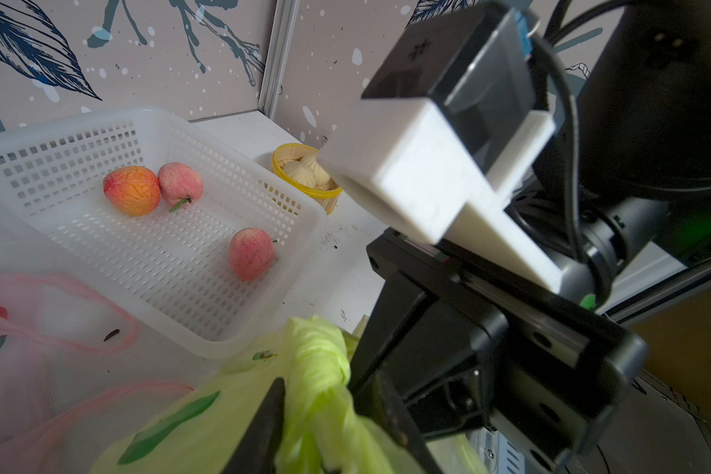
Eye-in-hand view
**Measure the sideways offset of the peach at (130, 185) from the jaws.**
left: 26.7 cm

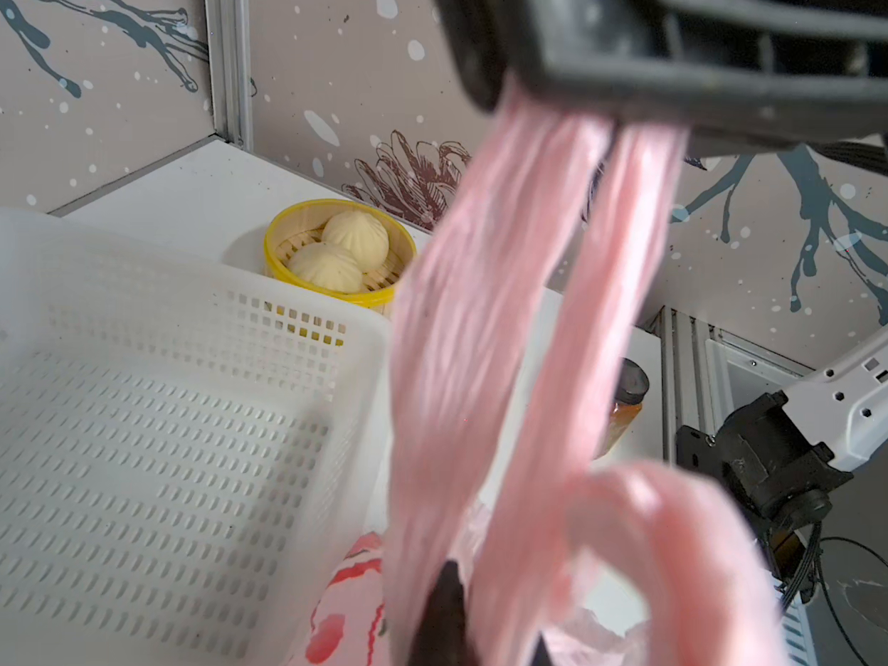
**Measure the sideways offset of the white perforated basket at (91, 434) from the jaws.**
left: 29.2 cm

